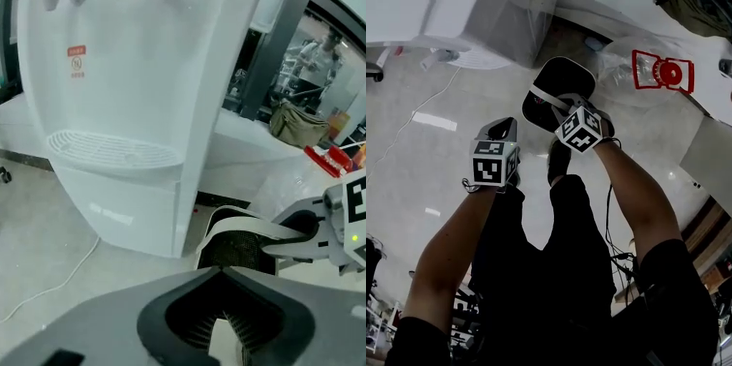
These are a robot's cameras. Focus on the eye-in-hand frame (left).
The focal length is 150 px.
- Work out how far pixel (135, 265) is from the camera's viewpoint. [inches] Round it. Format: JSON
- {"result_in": 20}
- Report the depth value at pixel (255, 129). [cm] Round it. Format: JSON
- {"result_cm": 57}
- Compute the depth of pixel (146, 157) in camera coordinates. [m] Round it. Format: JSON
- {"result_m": 0.21}
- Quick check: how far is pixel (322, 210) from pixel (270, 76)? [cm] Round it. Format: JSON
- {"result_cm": 63}
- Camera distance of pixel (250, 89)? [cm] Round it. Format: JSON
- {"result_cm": 55}
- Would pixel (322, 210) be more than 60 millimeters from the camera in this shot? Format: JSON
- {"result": true}
